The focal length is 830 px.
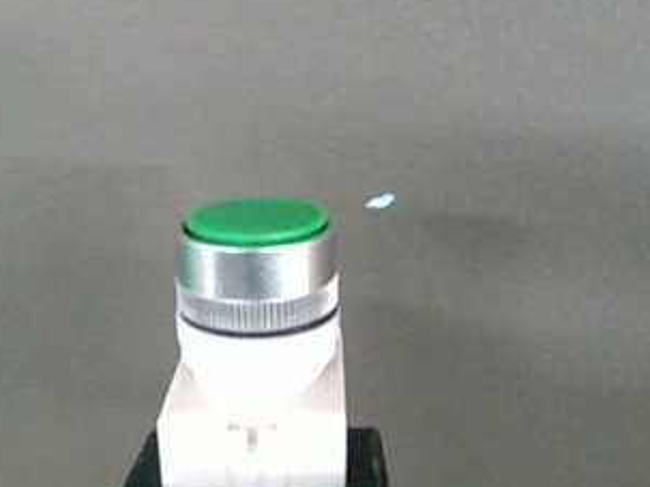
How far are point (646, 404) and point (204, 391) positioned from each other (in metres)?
0.16

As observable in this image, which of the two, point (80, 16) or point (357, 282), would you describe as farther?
point (357, 282)

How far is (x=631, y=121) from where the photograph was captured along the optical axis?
22.2 centimetres

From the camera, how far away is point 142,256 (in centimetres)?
24.0

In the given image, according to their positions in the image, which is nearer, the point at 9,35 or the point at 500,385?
the point at 9,35

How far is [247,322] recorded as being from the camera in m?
0.14

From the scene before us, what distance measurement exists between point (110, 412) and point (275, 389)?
131 mm

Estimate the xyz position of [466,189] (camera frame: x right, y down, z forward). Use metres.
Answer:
(0.039, -0.015, 0.230)

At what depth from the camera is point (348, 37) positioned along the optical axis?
0.22 m

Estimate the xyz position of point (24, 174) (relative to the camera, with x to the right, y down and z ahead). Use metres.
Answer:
(-0.085, -0.019, 0.233)

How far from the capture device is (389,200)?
9.13 inches

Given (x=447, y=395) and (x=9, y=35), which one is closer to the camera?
(x=9, y=35)

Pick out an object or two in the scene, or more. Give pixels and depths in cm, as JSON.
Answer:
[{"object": "green-capped button", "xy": [256, 299], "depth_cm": 13.7}]

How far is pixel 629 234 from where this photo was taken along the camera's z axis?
0.762ft

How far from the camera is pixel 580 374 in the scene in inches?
9.69

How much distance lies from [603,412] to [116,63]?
0.17 metres

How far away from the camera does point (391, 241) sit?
23.5cm

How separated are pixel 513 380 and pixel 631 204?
61 mm
